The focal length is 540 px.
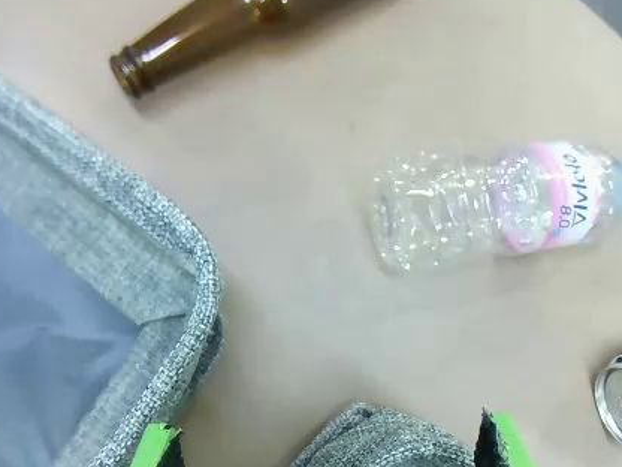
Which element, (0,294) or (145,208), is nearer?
(145,208)

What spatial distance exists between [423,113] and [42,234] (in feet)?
0.69

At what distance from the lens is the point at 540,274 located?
287 mm

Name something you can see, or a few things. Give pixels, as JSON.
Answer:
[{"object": "clear plastic bottle", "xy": [494, 210]}]

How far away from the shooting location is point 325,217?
0.28 metres

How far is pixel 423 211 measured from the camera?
25.6 centimetres

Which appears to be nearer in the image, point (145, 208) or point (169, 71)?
point (145, 208)

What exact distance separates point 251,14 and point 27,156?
0.13 meters

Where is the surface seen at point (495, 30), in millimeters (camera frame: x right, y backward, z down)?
(117, -319, -131)

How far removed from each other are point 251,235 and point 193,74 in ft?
0.31

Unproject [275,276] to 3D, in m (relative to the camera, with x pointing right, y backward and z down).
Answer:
(-0.017, -0.265, 0.021)

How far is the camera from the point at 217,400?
24.7 centimetres

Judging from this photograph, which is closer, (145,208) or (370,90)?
(145,208)

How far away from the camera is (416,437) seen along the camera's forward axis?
0.18 meters

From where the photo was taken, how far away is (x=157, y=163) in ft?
0.88

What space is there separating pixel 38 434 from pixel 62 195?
0.12m

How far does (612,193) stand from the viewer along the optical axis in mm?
257

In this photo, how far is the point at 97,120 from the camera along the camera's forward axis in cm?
26.9
